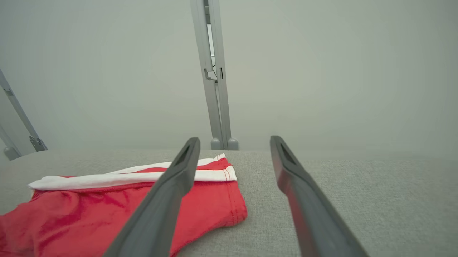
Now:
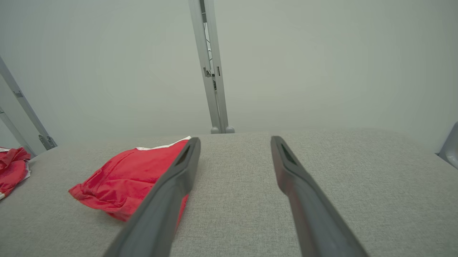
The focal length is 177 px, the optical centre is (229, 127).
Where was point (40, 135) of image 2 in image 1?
[31, 136]
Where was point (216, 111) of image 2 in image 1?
[217, 120]
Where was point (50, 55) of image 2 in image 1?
[40, 51]
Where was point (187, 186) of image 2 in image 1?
on the gripper
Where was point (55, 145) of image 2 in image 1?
[45, 148]
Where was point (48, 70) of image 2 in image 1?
[37, 67]
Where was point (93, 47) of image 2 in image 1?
[82, 43]
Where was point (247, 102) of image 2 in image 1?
[254, 111]
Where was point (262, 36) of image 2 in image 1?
[275, 31]
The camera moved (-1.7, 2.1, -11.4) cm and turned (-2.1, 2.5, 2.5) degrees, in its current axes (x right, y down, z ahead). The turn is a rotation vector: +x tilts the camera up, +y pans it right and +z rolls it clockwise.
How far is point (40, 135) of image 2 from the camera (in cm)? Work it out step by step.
In image 1: (31, 136)
Lens distortion: too large to triangulate
Estimated depth ≈ 96.8 cm
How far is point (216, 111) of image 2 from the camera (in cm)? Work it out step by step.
In image 1: (217, 120)
Lens distortion: small
With the camera's turn undone = (217, 120) rotated by (2.1, -2.5, -2.5) degrees = (209, 114)
Parallax in x = 209 - 216 = -7 px, too small to triangulate
Estimated depth ≈ 76.2 cm
